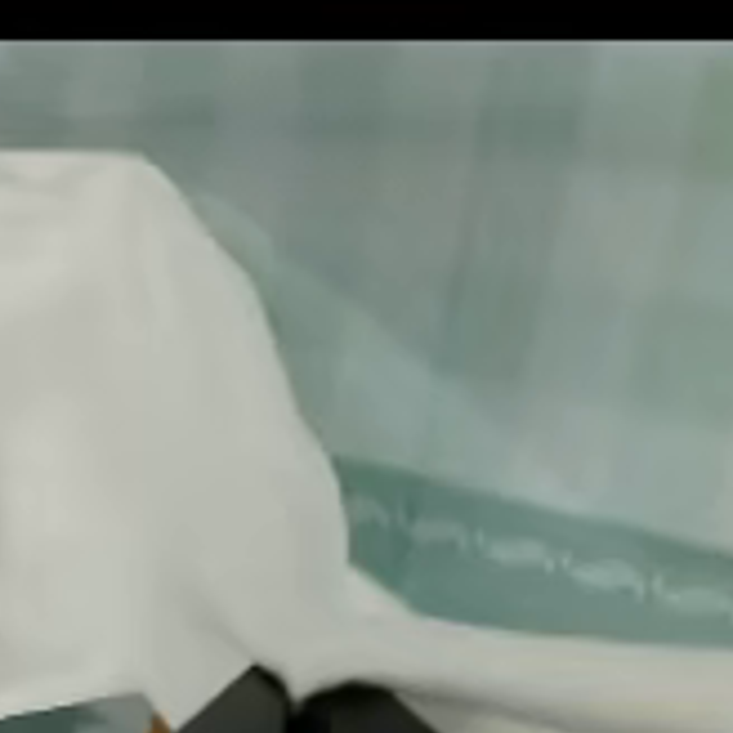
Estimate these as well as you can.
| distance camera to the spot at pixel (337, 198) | 42 cm. |
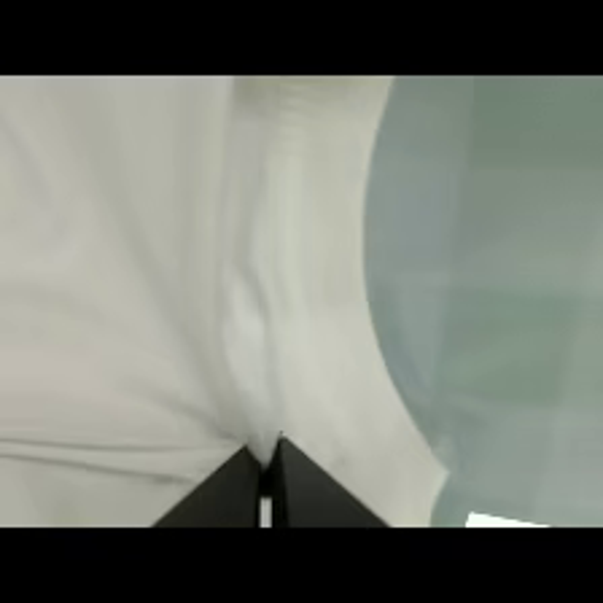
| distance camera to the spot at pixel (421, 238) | 20 cm. |
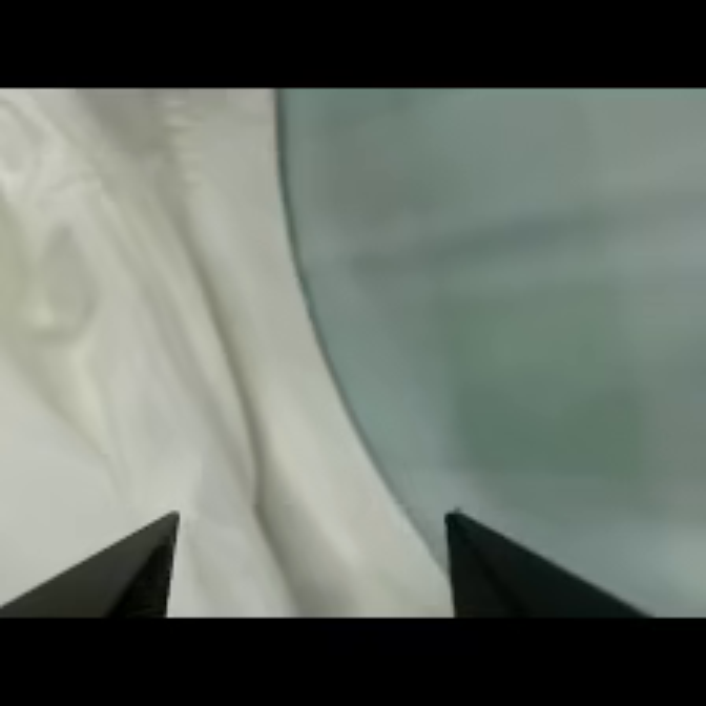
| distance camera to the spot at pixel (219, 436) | 22 cm. |
